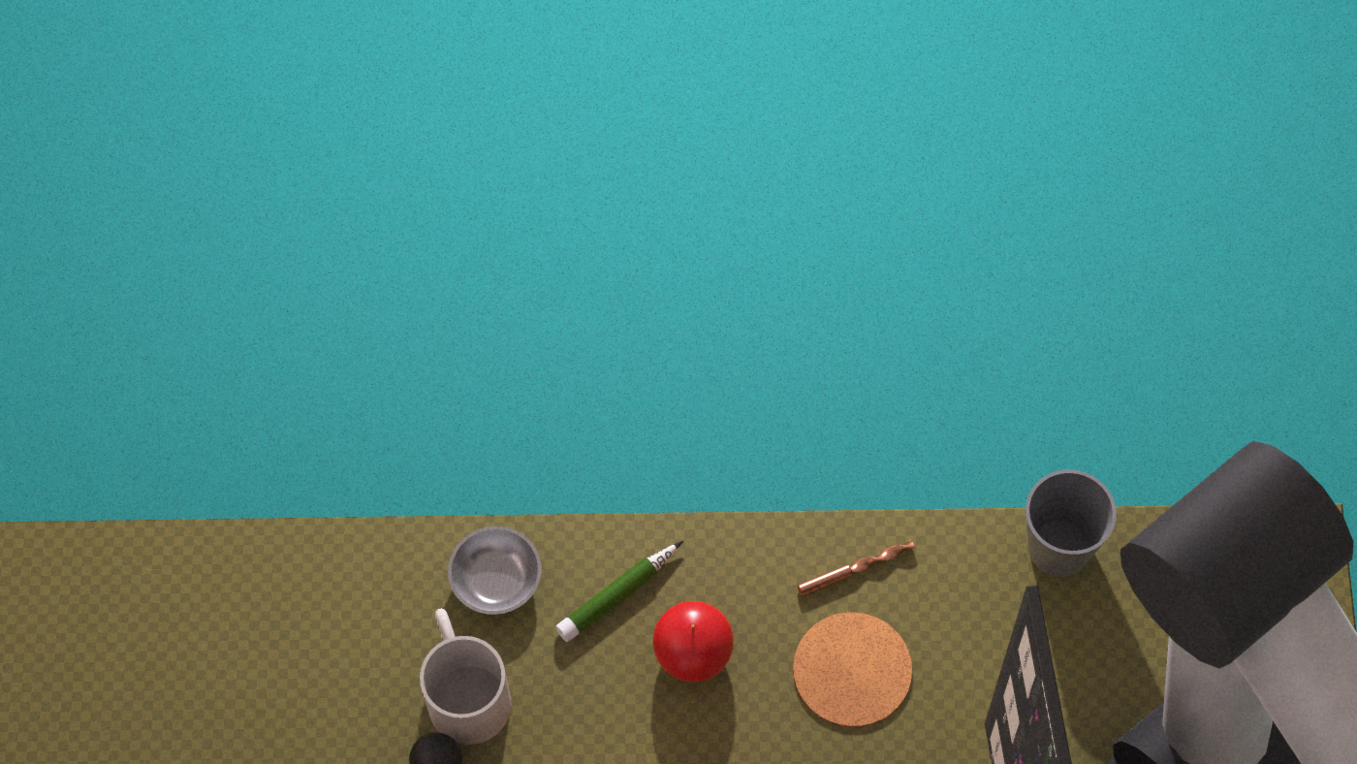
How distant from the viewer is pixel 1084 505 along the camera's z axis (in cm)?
237.5

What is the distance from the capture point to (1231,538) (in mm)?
1818

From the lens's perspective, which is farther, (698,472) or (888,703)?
(698,472)

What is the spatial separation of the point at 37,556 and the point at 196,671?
173 millimetres

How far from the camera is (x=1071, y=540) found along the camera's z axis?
2403 millimetres

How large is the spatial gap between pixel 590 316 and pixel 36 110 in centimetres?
70.4

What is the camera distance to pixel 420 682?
7.497 feet

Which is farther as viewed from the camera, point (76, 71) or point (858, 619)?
point (76, 71)

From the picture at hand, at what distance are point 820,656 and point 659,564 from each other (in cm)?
15.4

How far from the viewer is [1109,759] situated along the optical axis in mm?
2332

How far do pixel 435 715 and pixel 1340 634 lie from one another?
0.759m

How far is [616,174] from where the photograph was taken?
3313mm

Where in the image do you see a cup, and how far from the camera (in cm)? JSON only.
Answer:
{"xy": [1067, 521], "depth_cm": 240.8}

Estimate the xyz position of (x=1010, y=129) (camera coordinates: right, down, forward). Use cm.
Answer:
(38.5, -29.3, 333.0)

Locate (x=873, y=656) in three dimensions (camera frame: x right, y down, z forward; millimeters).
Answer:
(161, 226, 2364)

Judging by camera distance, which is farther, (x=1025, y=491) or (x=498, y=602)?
(x=1025, y=491)

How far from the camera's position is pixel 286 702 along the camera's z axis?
235.8cm

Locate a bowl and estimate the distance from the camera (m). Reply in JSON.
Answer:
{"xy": [494, 570], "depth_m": 2.398}

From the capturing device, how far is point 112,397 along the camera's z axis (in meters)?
3.207
